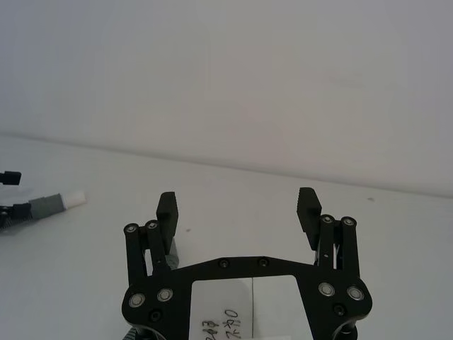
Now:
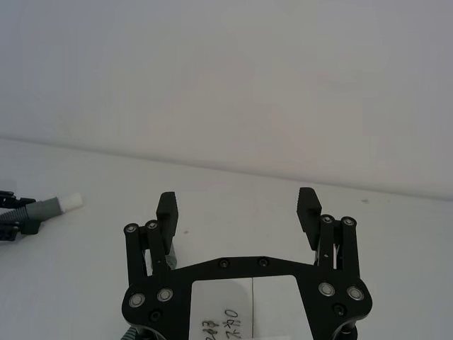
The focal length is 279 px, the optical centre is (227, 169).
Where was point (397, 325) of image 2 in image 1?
[398, 325]
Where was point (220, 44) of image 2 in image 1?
[222, 40]
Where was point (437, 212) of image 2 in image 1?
[441, 211]
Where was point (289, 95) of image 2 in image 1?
[291, 93]
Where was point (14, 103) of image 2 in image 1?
[17, 100]
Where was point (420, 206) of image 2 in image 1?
[424, 205]
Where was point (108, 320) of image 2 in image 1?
[108, 317]
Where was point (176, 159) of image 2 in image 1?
[178, 156]
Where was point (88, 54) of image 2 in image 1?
[89, 51]
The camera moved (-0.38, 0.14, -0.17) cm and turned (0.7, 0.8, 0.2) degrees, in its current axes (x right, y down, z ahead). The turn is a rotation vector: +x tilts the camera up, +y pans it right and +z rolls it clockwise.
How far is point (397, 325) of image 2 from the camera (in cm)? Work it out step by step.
Match in image 1: (398, 325)
Lens distortion: small
Without the rotation = (398, 325) rotated by (-0.7, -0.8, -0.2) degrees = (394, 328)
Parallax in x = 394 − 397 = -3 px, too small to triangulate
Depth by eye ≈ 26.9 cm
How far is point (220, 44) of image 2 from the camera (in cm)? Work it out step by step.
Match in image 1: (222, 40)
Lens distortion: small
Without the rotation = (222, 40) rotated by (-0.7, -0.8, -0.2) degrees = (218, 44)
Parallax in x = 218 − 220 = -2 px, too small to triangulate
Depth by eye ≈ 38.6 cm
